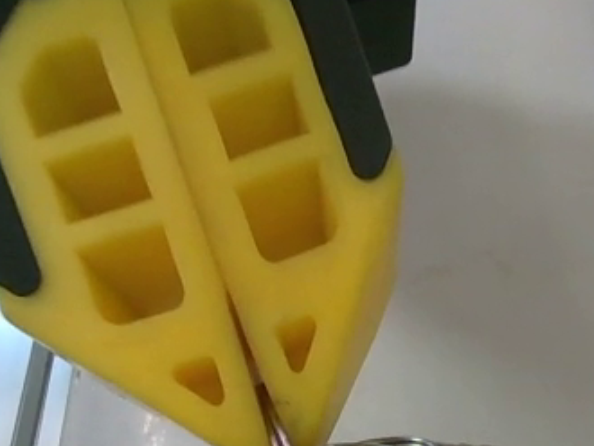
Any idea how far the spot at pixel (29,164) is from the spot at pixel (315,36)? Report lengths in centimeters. I'd say 3.8 centimeters.
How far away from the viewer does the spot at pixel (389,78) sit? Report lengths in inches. That's 13.8 inches.
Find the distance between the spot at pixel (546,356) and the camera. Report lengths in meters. It's about 0.250 meters away.
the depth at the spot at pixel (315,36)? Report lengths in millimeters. The camera is 90 millimeters from the spot at pixel (315,36).
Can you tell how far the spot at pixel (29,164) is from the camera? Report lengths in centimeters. The depth is 8.6 centimeters.
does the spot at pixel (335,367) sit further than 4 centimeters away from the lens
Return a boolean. True
